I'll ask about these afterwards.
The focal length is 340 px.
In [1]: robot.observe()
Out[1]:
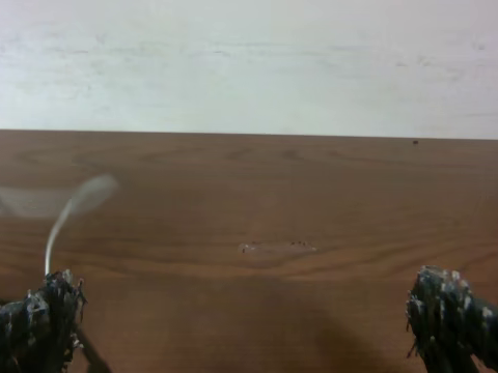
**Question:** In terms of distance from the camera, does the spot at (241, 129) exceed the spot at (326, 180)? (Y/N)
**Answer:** Y

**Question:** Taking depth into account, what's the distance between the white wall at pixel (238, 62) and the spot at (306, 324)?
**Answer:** 16.0 inches

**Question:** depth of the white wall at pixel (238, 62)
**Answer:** 20.9 inches

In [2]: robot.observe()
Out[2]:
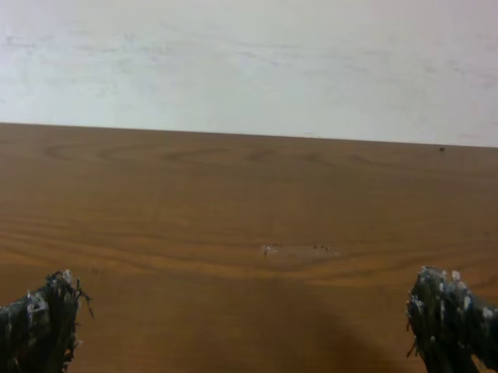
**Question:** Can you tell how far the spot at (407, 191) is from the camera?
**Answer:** 18.6 inches

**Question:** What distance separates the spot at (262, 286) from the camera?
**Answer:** 12.4 inches

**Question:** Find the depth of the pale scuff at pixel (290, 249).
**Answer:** 14.2 inches

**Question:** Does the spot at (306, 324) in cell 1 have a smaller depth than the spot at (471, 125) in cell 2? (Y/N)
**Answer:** Y

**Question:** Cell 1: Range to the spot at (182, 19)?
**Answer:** 19.5 inches

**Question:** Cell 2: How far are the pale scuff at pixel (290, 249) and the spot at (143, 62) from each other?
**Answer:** 15.7 inches

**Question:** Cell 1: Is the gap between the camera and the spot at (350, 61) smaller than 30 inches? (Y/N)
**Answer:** Y

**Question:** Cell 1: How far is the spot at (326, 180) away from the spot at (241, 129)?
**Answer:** 7.7 inches

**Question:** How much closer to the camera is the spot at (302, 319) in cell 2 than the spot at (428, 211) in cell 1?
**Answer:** 5.0 inches

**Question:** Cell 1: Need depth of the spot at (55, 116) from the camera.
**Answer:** 22.4 inches

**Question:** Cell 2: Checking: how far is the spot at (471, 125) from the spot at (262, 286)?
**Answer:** 19.9 inches

